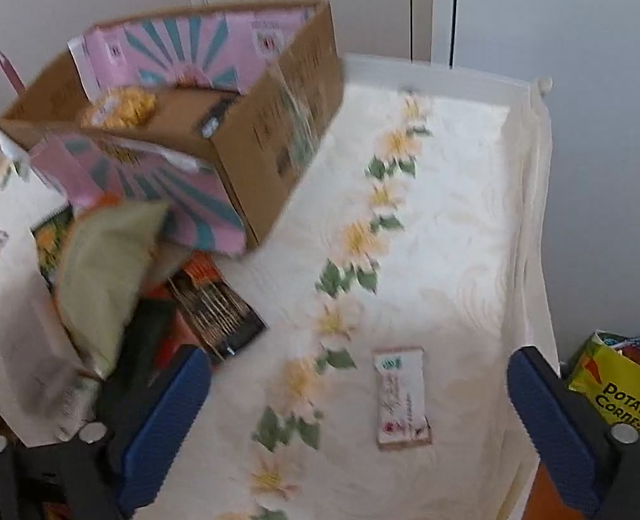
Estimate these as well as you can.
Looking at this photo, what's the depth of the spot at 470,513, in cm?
15.7 centimetres.

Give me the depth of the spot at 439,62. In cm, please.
31.3 centimetres.

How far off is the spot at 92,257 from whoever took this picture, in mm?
214 millimetres.

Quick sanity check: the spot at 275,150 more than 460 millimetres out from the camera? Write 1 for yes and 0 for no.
0

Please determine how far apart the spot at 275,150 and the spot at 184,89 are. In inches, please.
8.6 inches.

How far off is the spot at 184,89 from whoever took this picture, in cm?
37.9 centimetres.

